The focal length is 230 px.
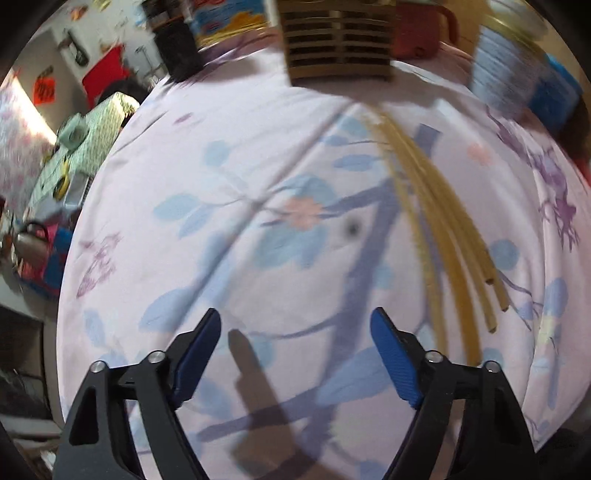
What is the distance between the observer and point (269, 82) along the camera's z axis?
0.241 metres

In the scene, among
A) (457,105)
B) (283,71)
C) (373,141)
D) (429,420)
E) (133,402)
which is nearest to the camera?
(429,420)

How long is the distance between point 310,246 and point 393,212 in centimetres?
6.3

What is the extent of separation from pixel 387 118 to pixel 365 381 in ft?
0.749

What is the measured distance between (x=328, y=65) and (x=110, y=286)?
328mm

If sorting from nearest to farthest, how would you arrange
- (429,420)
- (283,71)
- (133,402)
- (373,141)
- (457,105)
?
(429,420), (133,402), (373,141), (457,105), (283,71)

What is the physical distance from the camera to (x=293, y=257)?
139 mm

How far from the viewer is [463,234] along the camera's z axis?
13.3 centimetres

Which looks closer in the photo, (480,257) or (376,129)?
(480,257)

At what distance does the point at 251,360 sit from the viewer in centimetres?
11.6

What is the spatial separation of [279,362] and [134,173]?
23.8 centimetres

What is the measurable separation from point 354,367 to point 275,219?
0.105 m

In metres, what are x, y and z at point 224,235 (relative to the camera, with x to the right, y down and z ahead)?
(-0.050, -0.011, 0.150)

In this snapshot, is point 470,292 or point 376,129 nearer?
point 470,292

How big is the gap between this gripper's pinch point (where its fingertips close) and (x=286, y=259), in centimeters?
3.1

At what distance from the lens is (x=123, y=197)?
180mm

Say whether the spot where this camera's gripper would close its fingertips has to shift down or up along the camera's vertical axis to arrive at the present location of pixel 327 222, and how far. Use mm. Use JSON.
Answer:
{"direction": "up", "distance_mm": 53}

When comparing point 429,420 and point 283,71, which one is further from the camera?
point 283,71

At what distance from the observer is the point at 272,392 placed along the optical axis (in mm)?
108

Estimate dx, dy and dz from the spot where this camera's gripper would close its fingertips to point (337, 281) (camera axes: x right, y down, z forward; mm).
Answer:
(24, -17, 0)

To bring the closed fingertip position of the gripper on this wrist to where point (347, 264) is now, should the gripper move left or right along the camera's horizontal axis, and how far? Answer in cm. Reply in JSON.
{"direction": "right", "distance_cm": 3.0}

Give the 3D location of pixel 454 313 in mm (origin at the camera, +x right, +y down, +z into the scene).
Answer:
(99, 39, 114)

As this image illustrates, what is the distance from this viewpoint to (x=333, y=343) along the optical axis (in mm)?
117

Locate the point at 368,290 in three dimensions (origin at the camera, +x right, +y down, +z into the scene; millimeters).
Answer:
(42, 23, 127)

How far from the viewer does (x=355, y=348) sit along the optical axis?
11.4cm

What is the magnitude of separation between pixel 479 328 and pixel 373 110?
0.221m

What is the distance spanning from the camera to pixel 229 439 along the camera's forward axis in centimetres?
9.6
